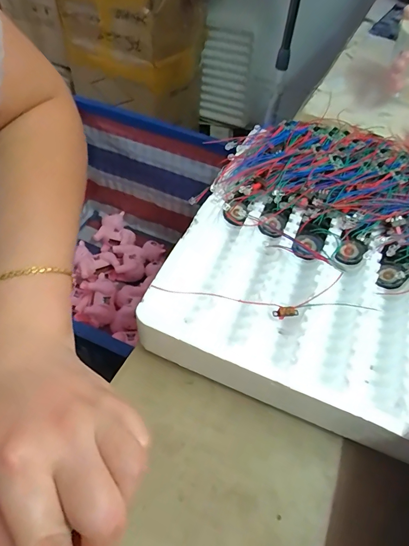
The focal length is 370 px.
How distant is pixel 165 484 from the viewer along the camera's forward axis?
0.215 meters

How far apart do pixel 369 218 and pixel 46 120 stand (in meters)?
0.263

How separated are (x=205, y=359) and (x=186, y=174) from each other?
898mm

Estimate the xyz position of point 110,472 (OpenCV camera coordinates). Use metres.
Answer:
(-0.041, 0.086, 0.161)

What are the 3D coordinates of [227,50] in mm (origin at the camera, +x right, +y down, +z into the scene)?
(95, -899, 1503)

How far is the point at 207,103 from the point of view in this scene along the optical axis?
164.6 centimetres

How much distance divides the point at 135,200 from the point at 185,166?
0.264 metres

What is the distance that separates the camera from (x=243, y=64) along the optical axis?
4.856 feet

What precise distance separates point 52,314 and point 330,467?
0.193 meters

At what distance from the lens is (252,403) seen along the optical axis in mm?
247

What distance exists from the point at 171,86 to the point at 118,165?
0.414 metres

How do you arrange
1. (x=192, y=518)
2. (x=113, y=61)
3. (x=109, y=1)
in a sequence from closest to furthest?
(x=192, y=518) → (x=109, y=1) → (x=113, y=61)

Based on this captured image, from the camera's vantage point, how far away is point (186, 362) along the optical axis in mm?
243

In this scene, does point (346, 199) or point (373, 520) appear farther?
point (346, 199)

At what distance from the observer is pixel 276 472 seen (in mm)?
223

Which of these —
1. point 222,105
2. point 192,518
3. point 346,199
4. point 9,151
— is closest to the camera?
point 192,518

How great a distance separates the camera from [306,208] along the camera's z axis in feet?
1.020

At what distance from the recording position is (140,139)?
3.454ft

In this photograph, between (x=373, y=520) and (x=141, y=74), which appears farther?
(x=141, y=74)

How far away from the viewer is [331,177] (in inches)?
12.56

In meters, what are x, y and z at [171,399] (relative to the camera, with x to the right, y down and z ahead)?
(-0.022, 0.085, 0.249)

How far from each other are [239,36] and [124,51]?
482 mm

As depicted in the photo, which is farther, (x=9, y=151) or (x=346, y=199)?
(x=346, y=199)
